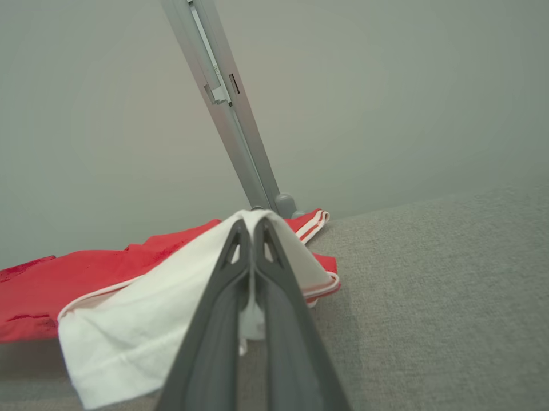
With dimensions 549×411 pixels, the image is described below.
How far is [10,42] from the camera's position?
0.442m

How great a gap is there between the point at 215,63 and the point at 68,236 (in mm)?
609

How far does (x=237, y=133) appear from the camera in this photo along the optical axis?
0.543m

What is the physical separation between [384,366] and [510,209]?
0.598ft

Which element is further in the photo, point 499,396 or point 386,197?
point 386,197

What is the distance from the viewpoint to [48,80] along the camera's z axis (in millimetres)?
481

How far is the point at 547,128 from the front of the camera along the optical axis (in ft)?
1.712

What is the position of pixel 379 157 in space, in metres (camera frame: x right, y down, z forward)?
(0.199, -0.092, 0.566)

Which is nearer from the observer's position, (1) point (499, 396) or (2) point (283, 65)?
(1) point (499, 396)

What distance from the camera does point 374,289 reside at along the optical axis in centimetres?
22.2

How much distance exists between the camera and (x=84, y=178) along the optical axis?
601 mm

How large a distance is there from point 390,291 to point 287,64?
0.402 meters

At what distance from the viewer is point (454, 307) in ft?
0.636

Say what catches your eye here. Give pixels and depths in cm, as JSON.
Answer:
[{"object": "grey metal post", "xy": [230, 115], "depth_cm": 52.2}]

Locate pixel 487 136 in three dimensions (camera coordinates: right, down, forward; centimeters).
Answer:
(37.5, -12.3, 53.4)

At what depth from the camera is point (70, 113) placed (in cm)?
51.6

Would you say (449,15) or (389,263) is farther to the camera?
(449,15)

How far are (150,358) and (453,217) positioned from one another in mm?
267
